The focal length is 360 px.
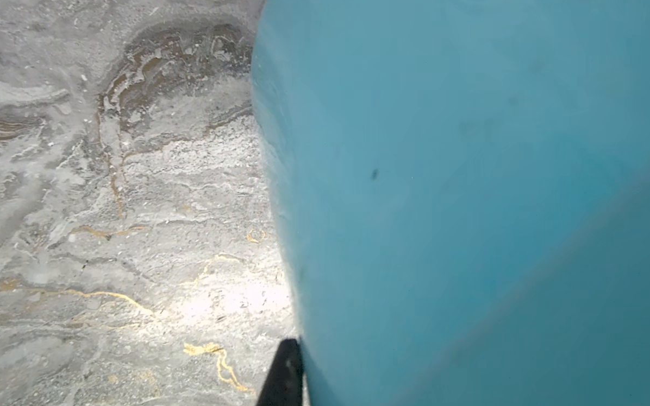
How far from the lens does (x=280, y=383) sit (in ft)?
0.276

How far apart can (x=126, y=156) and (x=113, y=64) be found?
0.057 metres

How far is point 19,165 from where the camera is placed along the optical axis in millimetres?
220

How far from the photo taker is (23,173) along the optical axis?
0.729 feet

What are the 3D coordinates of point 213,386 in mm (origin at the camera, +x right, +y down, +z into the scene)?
(-86, 129, 295)

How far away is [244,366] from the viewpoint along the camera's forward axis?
0.303m

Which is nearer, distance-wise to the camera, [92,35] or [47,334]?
[92,35]

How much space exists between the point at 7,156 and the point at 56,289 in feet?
0.277

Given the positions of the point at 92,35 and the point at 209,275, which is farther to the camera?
the point at 209,275

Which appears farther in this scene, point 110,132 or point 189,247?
point 189,247

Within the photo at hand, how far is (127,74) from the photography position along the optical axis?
0.233m

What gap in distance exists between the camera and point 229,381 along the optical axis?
0.982 feet

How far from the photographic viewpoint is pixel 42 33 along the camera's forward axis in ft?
0.692

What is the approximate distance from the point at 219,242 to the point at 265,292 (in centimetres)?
5.5

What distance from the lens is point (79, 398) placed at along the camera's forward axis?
0.860ft

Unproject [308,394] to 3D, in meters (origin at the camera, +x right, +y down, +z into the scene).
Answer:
(-0.004, 0.046, 0.102)

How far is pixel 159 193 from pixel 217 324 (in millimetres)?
104
